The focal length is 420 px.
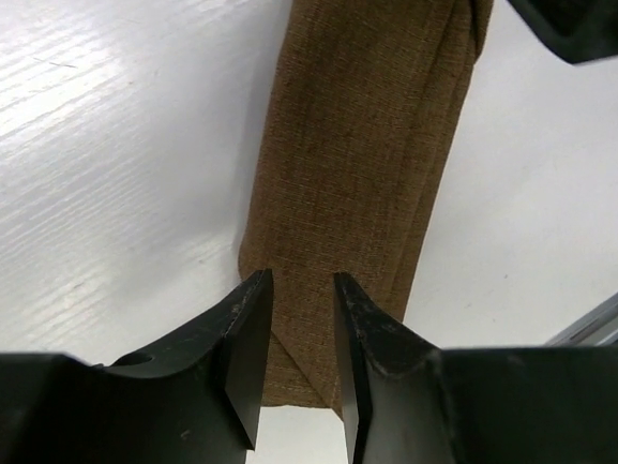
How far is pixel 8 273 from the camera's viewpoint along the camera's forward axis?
0.171m

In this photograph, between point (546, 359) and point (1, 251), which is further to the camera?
point (1, 251)

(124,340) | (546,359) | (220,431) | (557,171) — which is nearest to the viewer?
(546,359)

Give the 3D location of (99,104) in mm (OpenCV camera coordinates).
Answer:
(-80, -48, 160)

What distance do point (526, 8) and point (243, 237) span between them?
14.1 centimetres

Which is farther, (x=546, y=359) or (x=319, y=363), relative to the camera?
(x=319, y=363)

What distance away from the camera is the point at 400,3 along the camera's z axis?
16.8 cm

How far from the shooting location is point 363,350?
0.258ft

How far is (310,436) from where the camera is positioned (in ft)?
0.846

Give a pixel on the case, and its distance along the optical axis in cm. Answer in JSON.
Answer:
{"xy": [363, 153], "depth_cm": 18.4}

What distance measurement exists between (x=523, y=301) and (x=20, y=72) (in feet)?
0.970

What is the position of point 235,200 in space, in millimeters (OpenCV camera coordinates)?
(-33, -14, 190)

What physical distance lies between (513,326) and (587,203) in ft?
0.307

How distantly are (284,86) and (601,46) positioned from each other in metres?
0.114

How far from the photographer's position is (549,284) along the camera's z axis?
27.9 centimetres

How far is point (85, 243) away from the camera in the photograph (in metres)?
0.176

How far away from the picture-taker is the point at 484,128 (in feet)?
0.716

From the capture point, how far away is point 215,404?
0.241 ft
